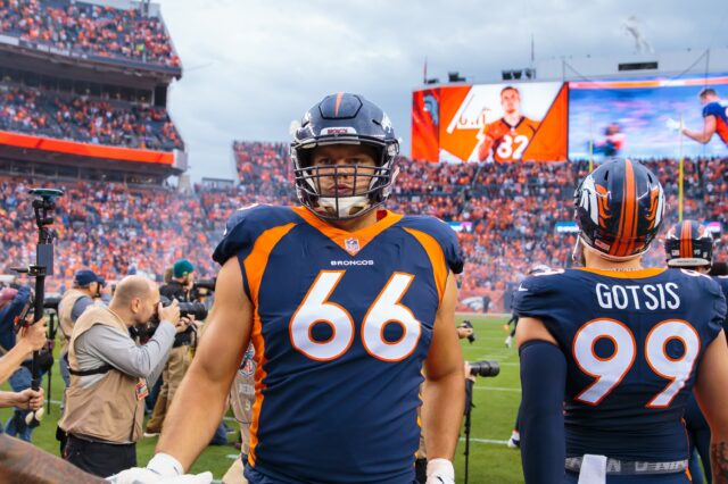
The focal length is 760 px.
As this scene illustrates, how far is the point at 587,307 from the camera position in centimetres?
231

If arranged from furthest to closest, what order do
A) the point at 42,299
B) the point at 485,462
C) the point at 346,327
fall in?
the point at 485,462
the point at 42,299
the point at 346,327

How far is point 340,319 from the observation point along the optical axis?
6.75 ft

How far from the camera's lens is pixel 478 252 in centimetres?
3334

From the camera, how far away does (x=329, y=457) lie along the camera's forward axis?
2.01m

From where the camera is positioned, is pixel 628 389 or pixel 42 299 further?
pixel 42 299

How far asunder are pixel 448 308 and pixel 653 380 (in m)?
0.66

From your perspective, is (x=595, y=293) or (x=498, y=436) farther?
(x=498, y=436)

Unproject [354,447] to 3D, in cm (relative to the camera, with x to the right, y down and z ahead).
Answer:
(-3, 55, 202)

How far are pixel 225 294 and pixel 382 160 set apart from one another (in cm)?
63

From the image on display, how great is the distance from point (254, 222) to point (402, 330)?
1.72 feet

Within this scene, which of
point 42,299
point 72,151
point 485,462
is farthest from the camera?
point 72,151

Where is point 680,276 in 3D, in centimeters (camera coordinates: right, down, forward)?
(101, 11, 242)

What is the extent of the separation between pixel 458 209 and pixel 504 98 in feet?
19.6

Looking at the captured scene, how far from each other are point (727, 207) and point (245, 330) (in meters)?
35.3

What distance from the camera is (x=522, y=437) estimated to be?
7.63 ft

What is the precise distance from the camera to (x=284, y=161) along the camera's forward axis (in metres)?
45.5

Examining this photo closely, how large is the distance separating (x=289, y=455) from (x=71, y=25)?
3978 cm

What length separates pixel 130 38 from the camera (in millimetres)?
39156

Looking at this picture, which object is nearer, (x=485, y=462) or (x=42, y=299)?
(x=42, y=299)

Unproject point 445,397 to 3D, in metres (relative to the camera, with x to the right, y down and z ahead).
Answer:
(0.26, 0.49, 2.38)

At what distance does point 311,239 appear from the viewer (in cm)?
220

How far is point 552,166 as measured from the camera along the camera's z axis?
1550 inches
